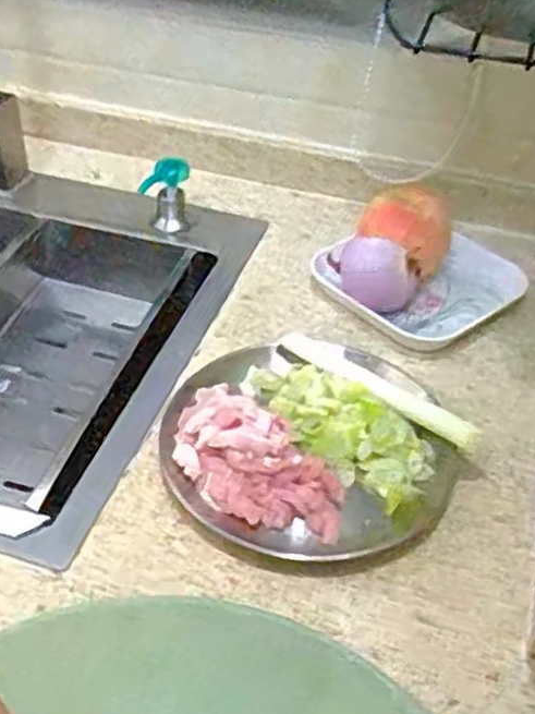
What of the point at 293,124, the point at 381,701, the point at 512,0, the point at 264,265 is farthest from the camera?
the point at 293,124

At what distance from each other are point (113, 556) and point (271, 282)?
0.305 metres

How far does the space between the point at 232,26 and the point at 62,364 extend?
0.368 m

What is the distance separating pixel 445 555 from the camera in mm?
492

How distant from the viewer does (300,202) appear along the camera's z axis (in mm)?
793

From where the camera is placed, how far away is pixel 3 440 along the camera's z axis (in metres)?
0.623

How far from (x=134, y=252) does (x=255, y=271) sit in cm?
12.8

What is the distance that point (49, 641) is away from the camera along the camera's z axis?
43.7 cm

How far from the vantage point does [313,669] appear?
0.425 metres

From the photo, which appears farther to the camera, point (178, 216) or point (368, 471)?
point (178, 216)

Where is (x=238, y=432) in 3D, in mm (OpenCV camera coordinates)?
(-19, 49, 508)

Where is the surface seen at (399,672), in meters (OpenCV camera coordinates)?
(0.073, 0.174, 0.429)

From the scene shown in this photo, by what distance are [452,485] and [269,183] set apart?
1.339ft

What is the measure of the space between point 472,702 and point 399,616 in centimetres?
6.0

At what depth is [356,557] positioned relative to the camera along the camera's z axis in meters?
0.473

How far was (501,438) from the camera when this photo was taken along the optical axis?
56.3 centimetres

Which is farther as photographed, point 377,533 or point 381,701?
point 377,533

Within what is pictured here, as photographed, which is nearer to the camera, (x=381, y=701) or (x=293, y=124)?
(x=381, y=701)

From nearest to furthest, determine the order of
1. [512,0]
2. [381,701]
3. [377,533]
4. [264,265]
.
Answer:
[381,701], [377,533], [512,0], [264,265]

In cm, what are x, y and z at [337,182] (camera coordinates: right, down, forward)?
(6.8, -17.0, 78.5)

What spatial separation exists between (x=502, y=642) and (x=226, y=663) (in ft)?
0.521

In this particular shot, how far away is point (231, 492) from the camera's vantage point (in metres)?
0.500

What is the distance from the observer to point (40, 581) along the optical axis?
460 millimetres
